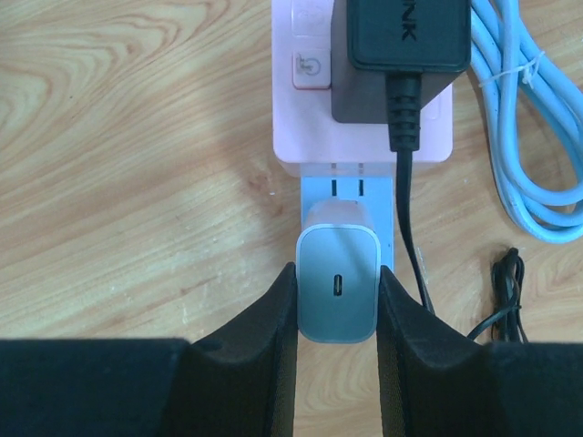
<question>Which half, top or bottom, does the black adapter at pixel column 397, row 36 occupy after the frame is given a three-quarter turn anticlockwise?</question>
<answer>bottom</answer>
<question>Assuming they are the same real size, which would fill less of this camera's frame, the black adapter or the pink socket block at pixel column 324, row 147?</question>
<answer>the pink socket block</answer>
